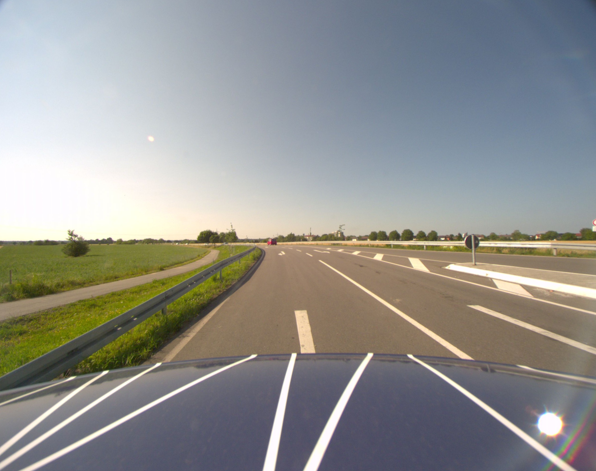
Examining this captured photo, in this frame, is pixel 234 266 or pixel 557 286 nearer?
pixel 557 286

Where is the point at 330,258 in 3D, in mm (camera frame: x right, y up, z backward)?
(2385, -1637, -16460)

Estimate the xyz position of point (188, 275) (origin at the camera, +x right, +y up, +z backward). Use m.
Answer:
(-8.88, -3.24, -18.15)

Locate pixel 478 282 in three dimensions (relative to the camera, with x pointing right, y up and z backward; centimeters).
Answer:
(599, -154, -753)

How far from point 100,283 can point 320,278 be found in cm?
1521

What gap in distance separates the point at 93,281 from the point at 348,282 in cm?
1693

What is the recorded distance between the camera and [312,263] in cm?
1380

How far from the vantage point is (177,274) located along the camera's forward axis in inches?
766

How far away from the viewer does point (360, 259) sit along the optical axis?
1498 centimetres

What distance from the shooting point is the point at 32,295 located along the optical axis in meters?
10.2

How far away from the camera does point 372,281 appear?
26.7 ft

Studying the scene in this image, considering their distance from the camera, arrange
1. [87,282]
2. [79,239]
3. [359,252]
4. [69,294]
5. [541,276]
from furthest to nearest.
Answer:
[79,239]
[359,252]
[87,282]
[69,294]
[541,276]

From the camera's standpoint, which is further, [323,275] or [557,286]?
[323,275]

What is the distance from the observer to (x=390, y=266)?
11.5m

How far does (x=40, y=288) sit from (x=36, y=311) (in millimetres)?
4607

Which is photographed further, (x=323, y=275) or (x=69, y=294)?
(x=69, y=294)

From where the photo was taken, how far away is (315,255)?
18.6 metres

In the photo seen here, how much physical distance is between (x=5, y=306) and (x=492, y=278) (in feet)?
60.1

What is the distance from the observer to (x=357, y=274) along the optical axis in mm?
9497

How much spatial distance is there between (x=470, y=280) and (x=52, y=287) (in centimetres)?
1878

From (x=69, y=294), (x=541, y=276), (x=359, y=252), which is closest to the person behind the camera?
(x=541, y=276)

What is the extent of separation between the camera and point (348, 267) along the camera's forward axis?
11739mm

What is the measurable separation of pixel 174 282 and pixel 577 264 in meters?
20.9
